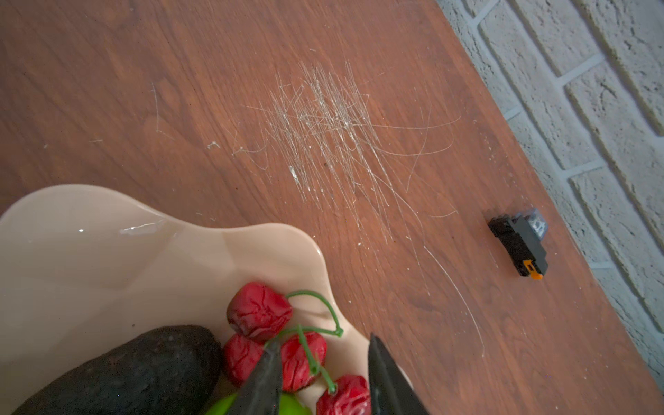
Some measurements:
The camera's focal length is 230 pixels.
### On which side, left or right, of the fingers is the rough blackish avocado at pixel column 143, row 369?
left

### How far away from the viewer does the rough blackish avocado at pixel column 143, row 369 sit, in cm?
10.1

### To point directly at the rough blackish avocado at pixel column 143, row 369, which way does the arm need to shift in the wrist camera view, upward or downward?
down

